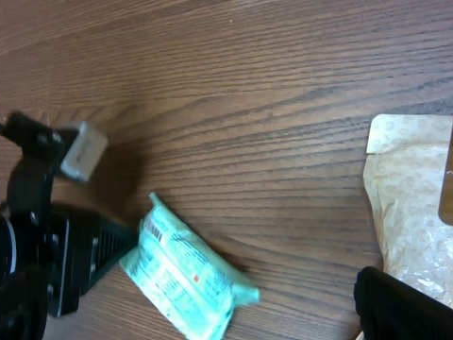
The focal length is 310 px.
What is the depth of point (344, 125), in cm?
22.2
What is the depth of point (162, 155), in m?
0.29
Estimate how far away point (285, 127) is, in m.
0.24
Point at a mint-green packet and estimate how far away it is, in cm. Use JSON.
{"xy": [192, 284], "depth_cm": 25.1}
